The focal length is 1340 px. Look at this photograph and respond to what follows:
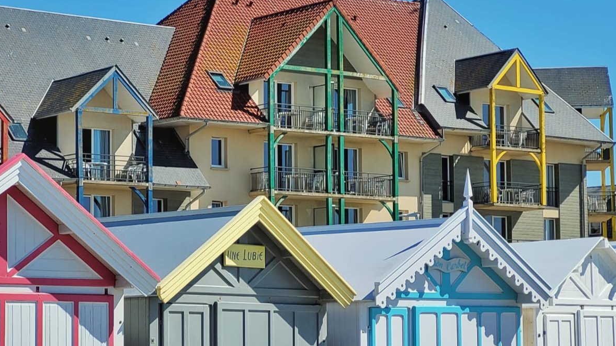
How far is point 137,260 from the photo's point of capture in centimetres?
1826

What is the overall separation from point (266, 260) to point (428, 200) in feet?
107

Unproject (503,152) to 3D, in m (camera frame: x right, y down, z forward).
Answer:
(7.90, -0.83, 54.21)

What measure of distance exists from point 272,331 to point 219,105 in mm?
26338

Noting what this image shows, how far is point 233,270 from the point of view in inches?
810

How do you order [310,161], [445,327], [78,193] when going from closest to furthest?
[445,327], [78,193], [310,161]

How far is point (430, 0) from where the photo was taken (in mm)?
58887

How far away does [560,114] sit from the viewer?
193 feet

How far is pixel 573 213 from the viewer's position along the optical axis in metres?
58.4

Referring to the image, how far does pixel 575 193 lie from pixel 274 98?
17192 millimetres

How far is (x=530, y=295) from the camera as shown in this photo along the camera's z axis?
79.0ft

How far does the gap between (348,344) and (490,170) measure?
3292cm

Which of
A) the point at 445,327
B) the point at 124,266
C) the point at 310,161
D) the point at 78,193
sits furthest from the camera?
the point at 310,161

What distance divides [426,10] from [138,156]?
61.1 ft

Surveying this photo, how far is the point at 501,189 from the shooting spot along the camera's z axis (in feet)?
181

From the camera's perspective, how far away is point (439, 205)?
53.4 m

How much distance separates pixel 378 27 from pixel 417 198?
808cm

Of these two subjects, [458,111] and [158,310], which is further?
[458,111]

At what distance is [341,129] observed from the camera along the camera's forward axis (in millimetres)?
49167

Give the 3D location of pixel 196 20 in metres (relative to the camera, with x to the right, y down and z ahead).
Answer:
(-4.25, -5.82, 51.03)

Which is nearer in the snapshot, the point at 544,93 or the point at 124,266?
the point at 124,266

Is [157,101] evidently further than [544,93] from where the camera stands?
No

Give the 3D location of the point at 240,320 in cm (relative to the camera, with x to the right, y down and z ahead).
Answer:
(-104, 227, 2054)
